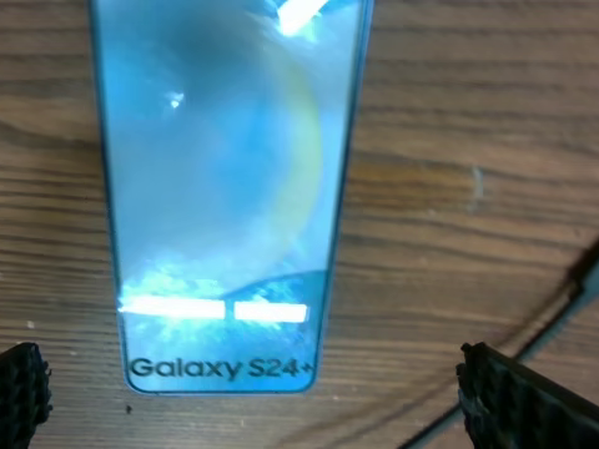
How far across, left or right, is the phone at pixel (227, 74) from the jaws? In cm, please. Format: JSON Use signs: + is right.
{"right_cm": -0.4}
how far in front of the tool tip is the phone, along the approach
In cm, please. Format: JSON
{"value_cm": 5.0}
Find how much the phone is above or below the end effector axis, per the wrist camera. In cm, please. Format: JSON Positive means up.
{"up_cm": 6.0}
